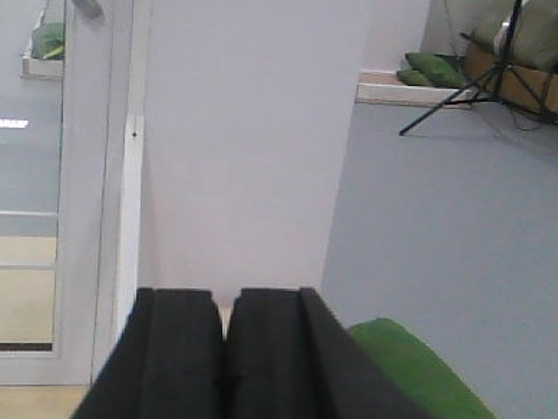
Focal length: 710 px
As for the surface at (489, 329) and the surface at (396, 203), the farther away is the surface at (396, 203).
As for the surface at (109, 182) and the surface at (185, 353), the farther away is the surface at (109, 182).
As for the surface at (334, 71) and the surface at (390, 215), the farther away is the surface at (390, 215).
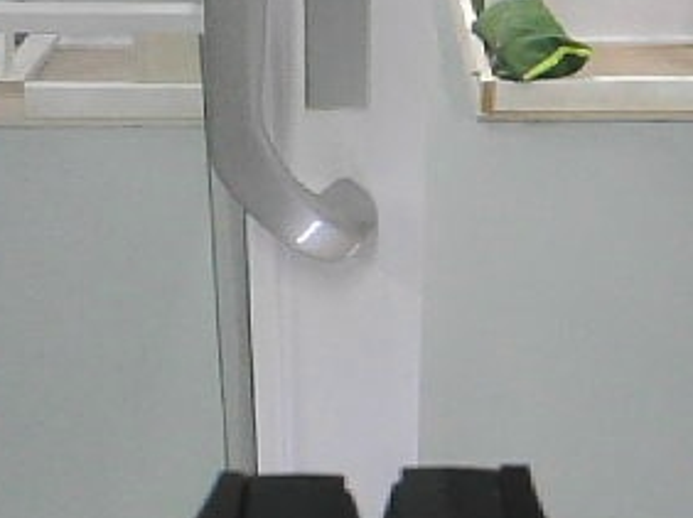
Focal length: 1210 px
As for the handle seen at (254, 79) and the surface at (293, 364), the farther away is the surface at (293, 364).
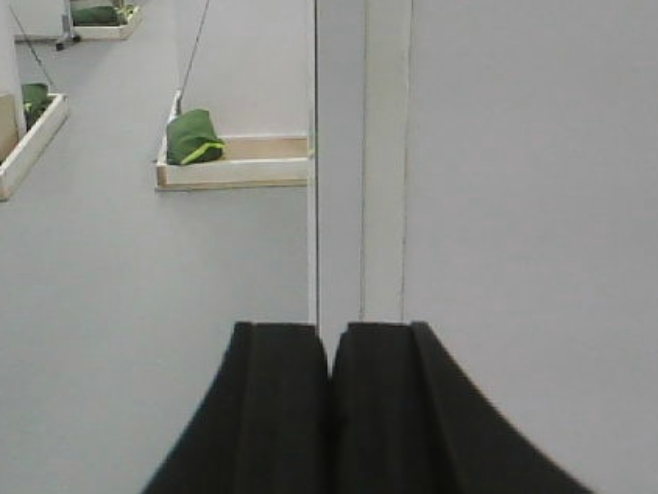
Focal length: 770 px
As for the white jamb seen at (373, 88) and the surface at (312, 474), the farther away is the white jamb seen at (373, 88).
